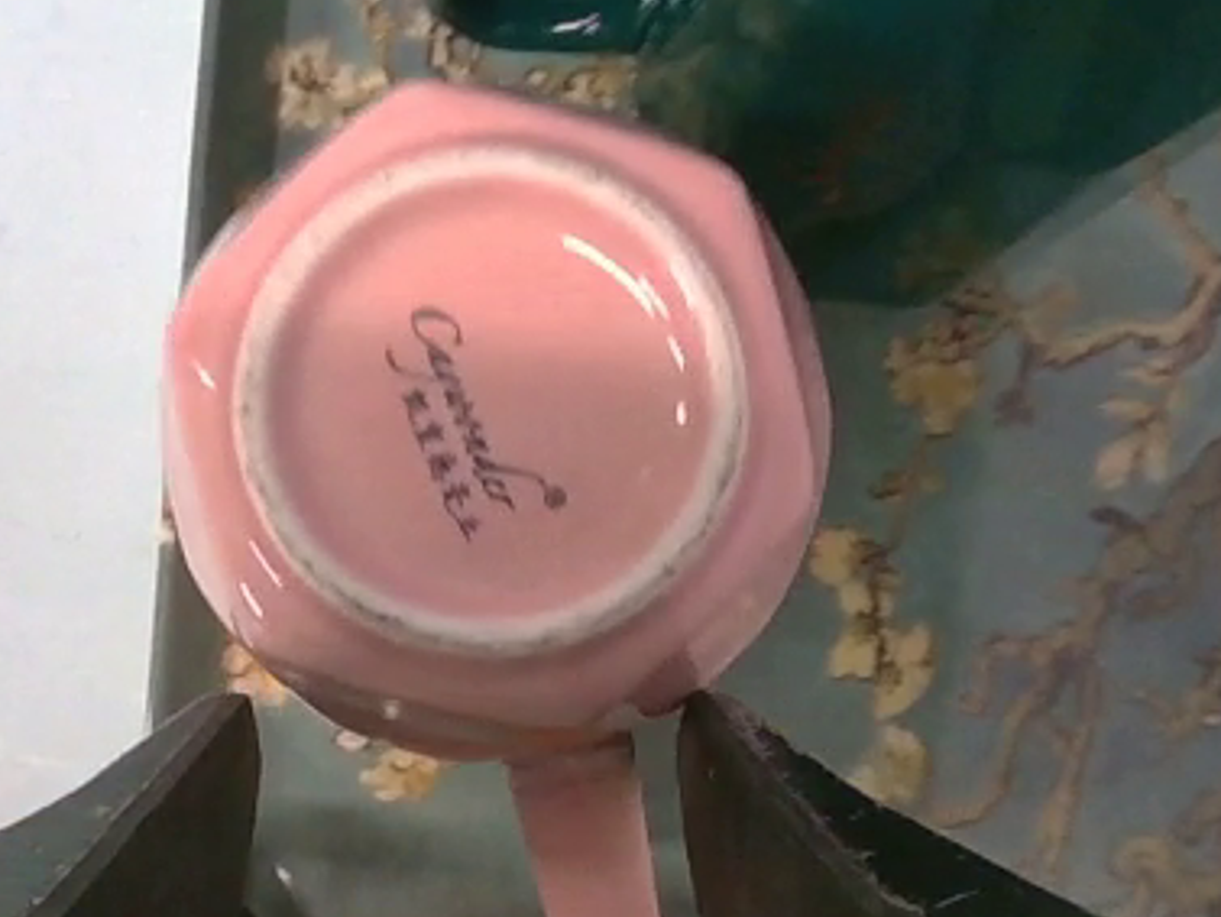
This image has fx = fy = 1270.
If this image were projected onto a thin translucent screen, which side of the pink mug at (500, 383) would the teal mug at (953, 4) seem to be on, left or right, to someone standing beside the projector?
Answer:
right
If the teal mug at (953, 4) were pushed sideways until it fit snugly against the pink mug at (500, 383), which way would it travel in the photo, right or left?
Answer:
left
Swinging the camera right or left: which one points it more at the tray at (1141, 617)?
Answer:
right
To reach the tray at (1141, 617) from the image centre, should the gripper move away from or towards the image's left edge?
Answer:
away from
